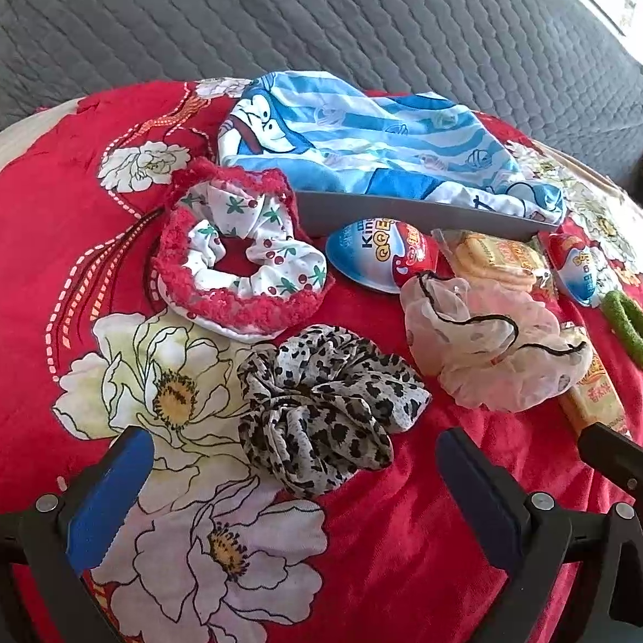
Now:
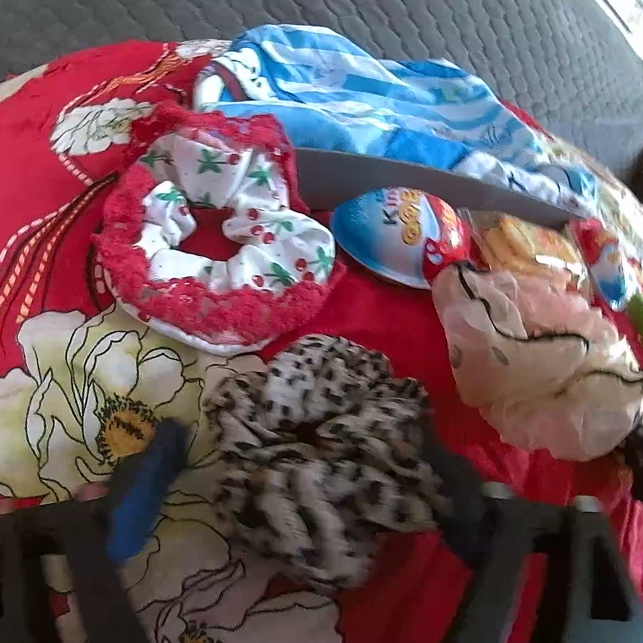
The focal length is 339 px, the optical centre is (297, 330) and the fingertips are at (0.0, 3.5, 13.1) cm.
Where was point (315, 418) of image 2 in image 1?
[310, 381]
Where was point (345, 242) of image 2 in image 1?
[336, 261]
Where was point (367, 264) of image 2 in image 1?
[352, 277]
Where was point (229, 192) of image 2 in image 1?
[250, 227]
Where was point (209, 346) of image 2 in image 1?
[238, 335]
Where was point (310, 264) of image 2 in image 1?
[309, 278]
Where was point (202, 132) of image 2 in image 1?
[229, 183]
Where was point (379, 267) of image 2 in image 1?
[360, 278]
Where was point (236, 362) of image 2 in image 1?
[257, 347]
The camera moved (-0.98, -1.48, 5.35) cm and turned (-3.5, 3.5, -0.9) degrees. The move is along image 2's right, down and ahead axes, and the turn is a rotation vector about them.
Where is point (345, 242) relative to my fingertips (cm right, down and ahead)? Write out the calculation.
Match in image 1: (336, 261)
Lens distortion: small
Without the rotation = (336, 261) rotated by (3.5, -3.5, 0.9) degrees = (317, 240)
Shift in x = 317 - 345 = -28 px
Pixels from centre = 317 - 297 = 20 px
Depth = (focal length · move right - pixels from centre · move ahead) / shift = (339 · (-0.98) - 20 · 5.35) / (-28) = (-332.22 - 107) / (-28) = -439.22 / (-28) = 15.7 cm
Right of the camera = (x - centre x) · depth / focal length = (345 - 297) · 15.7 / 339 = 2.2 cm
Down from the camera = (y - centre y) · depth / focal length = (242 - 330) · 15.7 / 339 = -4.1 cm
From the fingertips = (right, down, depth) - fingertips = (2.2, -4.1, 15.7) - (0.0, 3.5, 13.1) = (2.2, -7.6, 2.6) cm
Between the fingers? no
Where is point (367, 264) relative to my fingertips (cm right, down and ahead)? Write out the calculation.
Match in image 1: (352, 277)
Lens distortion: small
Without the rotation = (352, 277) rotated by (3.5, -3.5, 0.9) degrees = (332, 257)
Shift in x = 332 - 367 = -35 px
Pixels from centre = 332 - 297 = 35 px
Depth = (focal length · move right - pixels from centre · move ahead) / shift = (339 · (-0.98) - 35 · 5.35) / (-35) = (-332.22 - 187.25) / (-35) = -519.47 / (-35) = 14.8 cm
Right of the camera = (x - centre x) · depth / focal length = (367 - 297) · 14.8 / 339 = 3.1 cm
Down from the camera = (y - centre y) · depth / focal length = (264 - 330) · 14.8 / 339 = -2.9 cm
From the fingertips = (right, down, depth) - fingertips = (3.1, -2.9, 14.8) - (0.0, 3.5, 13.1) = (3.1, -6.4, 1.7) cm
Between the fingers? no
